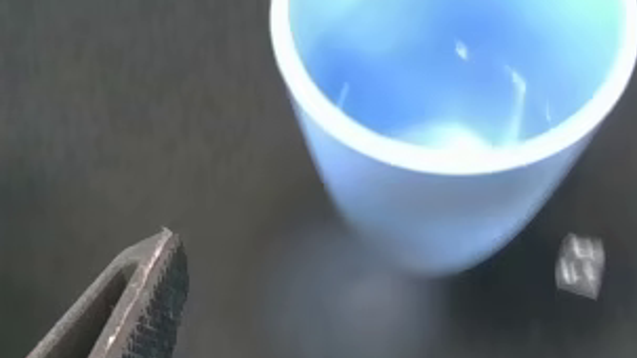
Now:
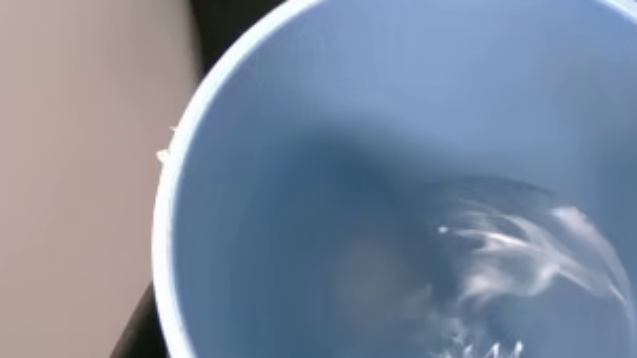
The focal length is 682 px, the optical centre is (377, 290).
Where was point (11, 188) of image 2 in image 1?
out of view
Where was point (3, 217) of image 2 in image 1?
out of view
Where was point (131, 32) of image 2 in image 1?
out of view
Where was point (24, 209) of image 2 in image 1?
out of view
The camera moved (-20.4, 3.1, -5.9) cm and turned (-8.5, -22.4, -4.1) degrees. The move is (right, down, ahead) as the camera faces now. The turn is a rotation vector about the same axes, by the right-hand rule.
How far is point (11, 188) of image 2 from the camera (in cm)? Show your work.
In image 1: out of view, so can't triangulate
Depth by eye ~ 34.0 cm
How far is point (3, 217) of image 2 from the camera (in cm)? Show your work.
In image 1: out of view, so can't triangulate
Depth by eye ~ 33.3 cm
